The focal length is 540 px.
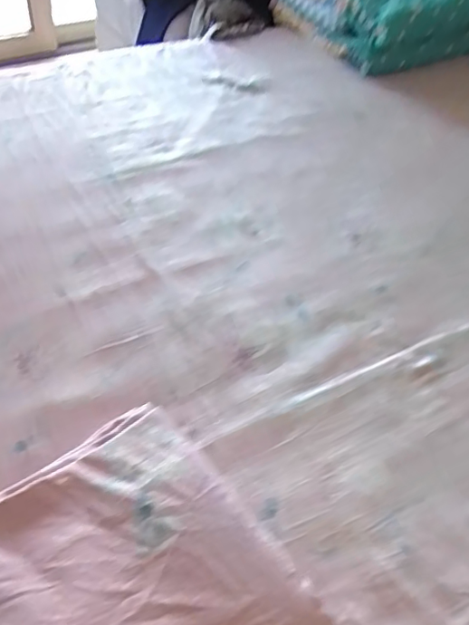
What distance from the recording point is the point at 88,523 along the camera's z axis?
0.553 meters

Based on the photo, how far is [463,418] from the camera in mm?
729

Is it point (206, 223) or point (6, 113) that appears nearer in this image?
point (206, 223)

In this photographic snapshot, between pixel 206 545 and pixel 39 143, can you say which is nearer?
pixel 206 545

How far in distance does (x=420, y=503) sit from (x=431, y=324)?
0.291 meters

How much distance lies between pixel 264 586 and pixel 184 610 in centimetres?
8.1

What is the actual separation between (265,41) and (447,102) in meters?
0.494

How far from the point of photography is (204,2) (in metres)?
1.504

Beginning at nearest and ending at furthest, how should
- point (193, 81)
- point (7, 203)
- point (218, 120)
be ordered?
point (7, 203) < point (218, 120) < point (193, 81)

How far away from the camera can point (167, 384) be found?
2.373ft

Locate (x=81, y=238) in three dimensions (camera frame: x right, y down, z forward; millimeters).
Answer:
(-253, -122, 872)

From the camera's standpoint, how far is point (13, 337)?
2.428ft

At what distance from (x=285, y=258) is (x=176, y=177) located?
0.278 m

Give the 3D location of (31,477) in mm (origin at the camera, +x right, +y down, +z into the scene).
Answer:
(-223, 181, 573)

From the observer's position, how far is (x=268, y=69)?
1.307 metres

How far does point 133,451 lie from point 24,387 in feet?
0.632

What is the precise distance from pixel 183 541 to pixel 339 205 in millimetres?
664

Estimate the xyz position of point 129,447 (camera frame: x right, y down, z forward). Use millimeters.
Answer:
(-121, 155, 614)

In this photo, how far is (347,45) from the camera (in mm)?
1332

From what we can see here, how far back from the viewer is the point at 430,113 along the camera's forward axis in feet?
3.883

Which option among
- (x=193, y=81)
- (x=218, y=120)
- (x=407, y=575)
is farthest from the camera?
(x=193, y=81)

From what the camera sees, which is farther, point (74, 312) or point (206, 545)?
point (74, 312)

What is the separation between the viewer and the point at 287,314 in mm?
829
